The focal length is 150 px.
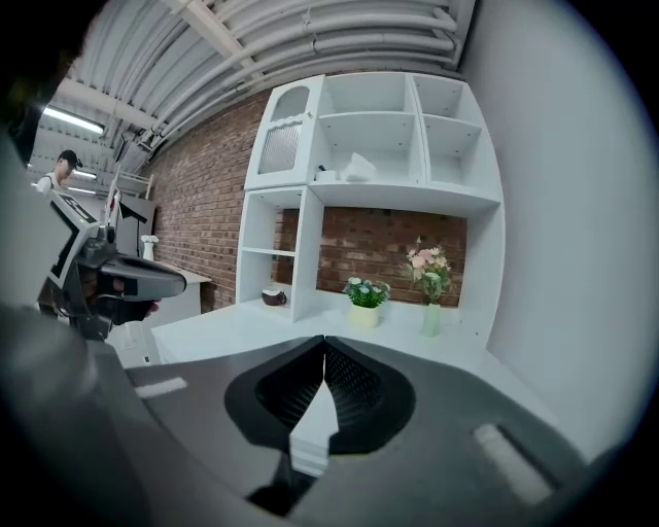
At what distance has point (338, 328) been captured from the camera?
0.530m

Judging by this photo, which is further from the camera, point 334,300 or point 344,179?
point 334,300

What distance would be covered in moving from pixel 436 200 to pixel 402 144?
349 mm

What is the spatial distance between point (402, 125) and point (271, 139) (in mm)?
557

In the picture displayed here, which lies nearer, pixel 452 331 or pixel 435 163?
pixel 452 331

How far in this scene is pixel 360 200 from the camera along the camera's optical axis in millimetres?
617

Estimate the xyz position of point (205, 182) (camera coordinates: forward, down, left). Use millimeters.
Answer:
(1115, -711, 1099)

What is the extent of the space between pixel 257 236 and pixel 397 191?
2.013 feet

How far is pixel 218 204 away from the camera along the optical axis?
1054 millimetres

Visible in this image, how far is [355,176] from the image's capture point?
1.508 ft

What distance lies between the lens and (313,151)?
524mm

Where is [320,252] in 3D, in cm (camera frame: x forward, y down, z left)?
(83.6, -4.4, 3.1)

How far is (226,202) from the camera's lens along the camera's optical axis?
103.1 centimetres

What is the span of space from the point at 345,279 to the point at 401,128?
2.459ft

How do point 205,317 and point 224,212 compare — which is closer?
point 205,317

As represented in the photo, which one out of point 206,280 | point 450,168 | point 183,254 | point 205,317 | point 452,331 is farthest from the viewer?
point 183,254

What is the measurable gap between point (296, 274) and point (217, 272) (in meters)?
0.901

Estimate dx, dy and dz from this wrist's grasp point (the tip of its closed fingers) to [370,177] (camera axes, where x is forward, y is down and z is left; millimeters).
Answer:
(358, -326, -150)

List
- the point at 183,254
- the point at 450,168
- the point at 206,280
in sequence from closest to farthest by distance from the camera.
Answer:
1. the point at 450,168
2. the point at 206,280
3. the point at 183,254

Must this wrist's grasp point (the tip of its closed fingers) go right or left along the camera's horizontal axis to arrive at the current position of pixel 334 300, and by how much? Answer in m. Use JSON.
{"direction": "right", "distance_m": 0.044}

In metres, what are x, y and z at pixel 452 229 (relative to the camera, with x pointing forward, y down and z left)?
(0.656, -0.162, -0.641)

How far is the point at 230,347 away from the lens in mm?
336

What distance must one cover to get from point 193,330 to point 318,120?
0.883 meters

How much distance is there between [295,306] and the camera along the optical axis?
538 mm

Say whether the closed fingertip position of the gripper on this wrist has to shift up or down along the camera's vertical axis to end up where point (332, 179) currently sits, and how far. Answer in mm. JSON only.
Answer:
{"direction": "up", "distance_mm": 354}

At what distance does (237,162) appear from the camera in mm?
1006

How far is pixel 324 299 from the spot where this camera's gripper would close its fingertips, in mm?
645
